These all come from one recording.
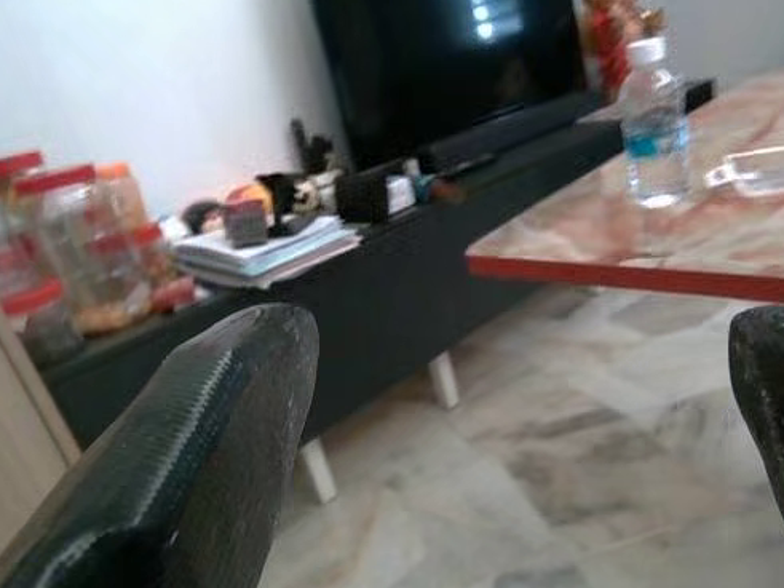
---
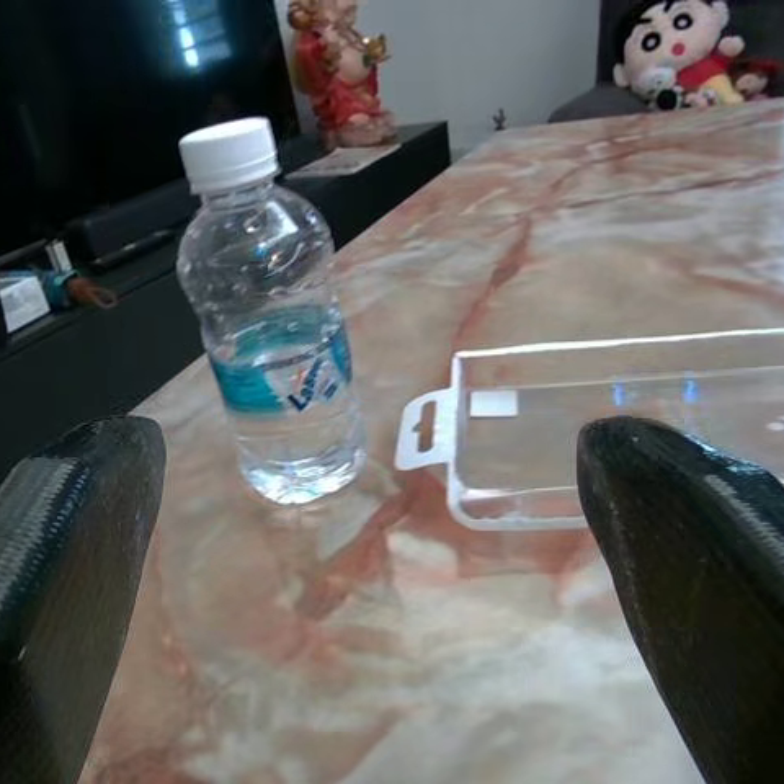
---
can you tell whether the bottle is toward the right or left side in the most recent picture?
left
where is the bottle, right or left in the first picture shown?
right
